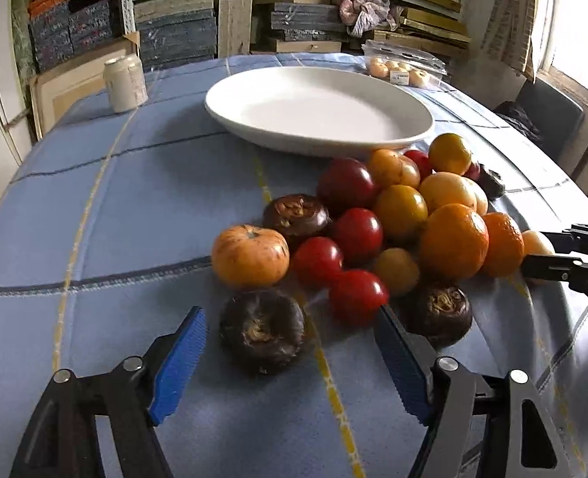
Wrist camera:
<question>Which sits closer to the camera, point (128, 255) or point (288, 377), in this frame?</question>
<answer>point (288, 377)</answer>
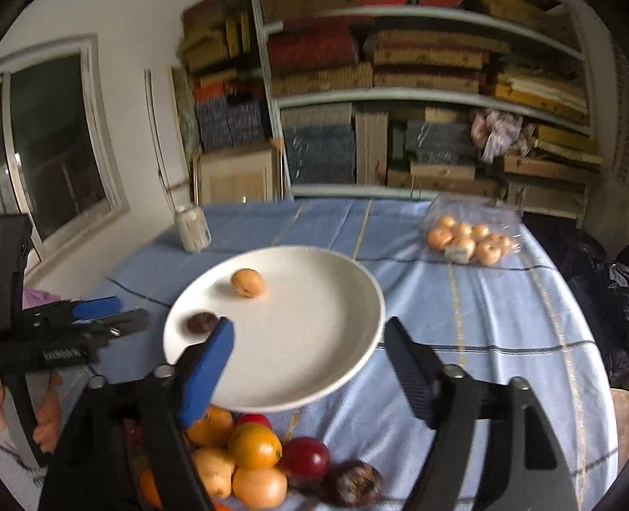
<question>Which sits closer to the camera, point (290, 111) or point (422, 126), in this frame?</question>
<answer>point (422, 126)</answer>
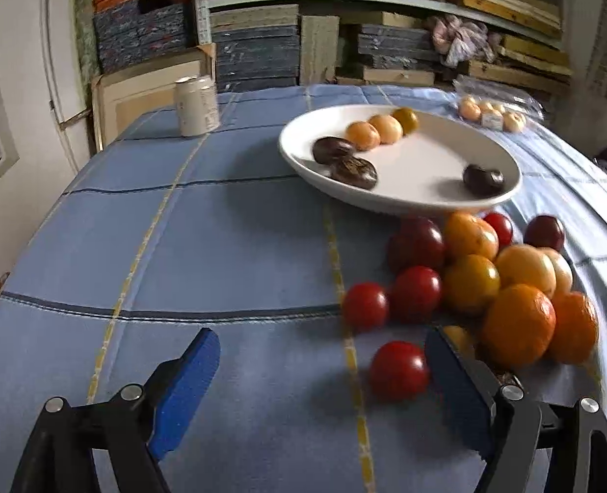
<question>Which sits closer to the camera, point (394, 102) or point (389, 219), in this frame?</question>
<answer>point (389, 219)</answer>
